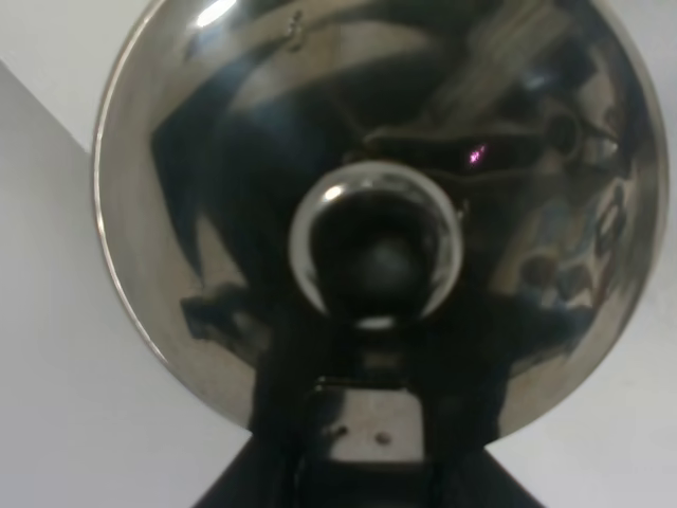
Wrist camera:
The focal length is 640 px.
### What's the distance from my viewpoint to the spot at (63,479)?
30.8 cm

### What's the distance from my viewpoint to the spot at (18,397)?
30.5 cm

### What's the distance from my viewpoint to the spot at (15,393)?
30.5 cm

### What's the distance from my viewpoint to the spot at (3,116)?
33.3 cm

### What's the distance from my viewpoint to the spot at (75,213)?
34.3 cm

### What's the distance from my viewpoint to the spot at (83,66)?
28.4 cm

